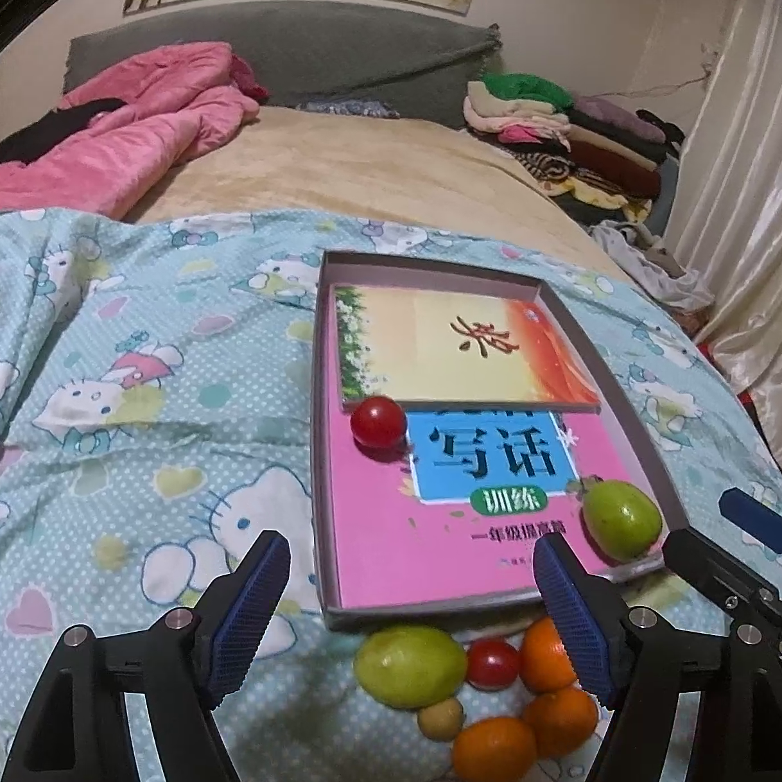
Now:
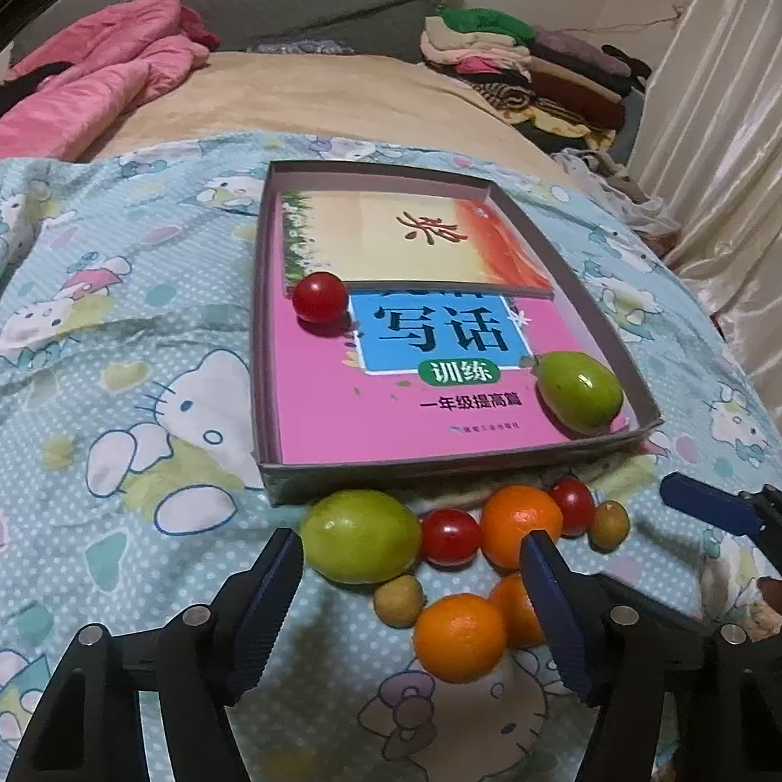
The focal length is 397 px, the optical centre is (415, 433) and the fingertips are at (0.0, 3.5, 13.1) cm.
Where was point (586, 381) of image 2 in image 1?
[629, 516]
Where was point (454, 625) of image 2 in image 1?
[489, 737]
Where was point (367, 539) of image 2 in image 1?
[420, 676]
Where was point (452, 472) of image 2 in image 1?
[499, 607]
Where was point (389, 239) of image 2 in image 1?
[443, 349]
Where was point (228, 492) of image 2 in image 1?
[286, 617]
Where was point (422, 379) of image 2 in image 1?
[474, 508]
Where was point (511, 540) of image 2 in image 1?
[547, 667]
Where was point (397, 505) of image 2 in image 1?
[445, 638]
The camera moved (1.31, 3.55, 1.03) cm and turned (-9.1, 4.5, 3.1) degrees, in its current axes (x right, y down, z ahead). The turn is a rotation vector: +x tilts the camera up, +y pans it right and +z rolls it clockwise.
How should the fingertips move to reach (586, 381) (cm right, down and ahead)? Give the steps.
In image 1: (629, 516)
Lens distortion: too large to triangulate
Depth ≈ 19.8 cm
Right of the camera ≈ 9.2 cm
Down from the camera ≈ -2.8 cm
From the fingertips = (right, down, depth) − fingertips = (9.2, -2.8, 19.8) − (0.0, 3.5, 13.1) = (9.2, -6.3, 6.7) cm
Between the fingers? no
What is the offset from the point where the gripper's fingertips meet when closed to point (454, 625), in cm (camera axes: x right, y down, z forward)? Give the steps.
In image 1: (489, 737)
Lens distortion: too large to triangulate
Depth ≈ 14.2 cm
Right of the camera ≈ 1.5 cm
Down from the camera ≈ 7.5 cm
From the fingertips = (right, down, depth) − fingertips = (1.5, 7.5, 14.2) − (0.0, 3.5, 13.1) = (1.5, 4.0, 1.1) cm
Between the fingers? no
